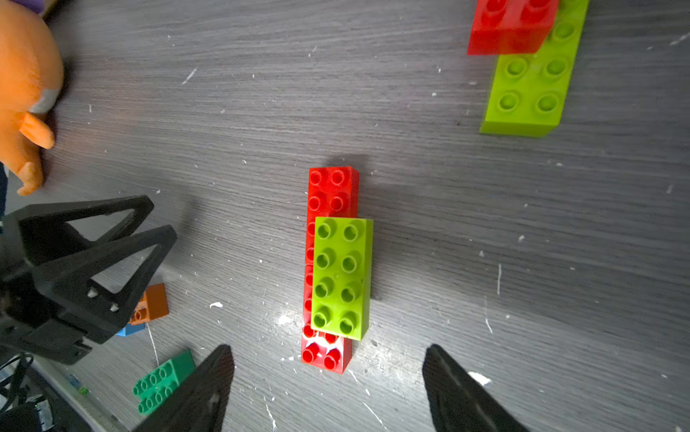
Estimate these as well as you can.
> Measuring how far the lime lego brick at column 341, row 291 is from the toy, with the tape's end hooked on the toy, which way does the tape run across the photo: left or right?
left
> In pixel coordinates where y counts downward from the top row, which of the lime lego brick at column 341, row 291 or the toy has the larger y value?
the lime lego brick
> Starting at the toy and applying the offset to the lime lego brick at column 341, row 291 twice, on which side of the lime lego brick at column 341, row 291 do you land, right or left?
left
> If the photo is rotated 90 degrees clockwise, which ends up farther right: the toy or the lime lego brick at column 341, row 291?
the toy
